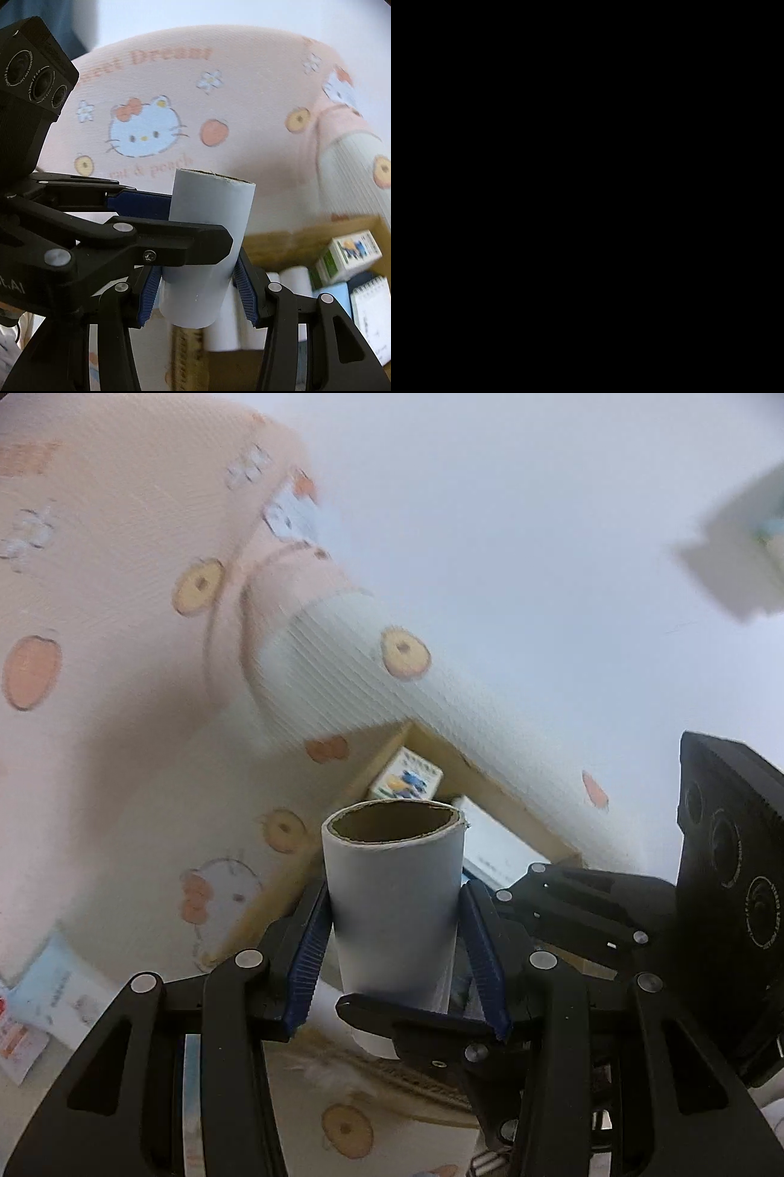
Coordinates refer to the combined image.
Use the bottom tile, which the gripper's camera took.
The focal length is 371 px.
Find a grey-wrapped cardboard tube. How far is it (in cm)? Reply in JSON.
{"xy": [394, 906], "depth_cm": 10.5}
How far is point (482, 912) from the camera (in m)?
0.100
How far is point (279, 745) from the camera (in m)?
0.429
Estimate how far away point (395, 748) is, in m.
0.368
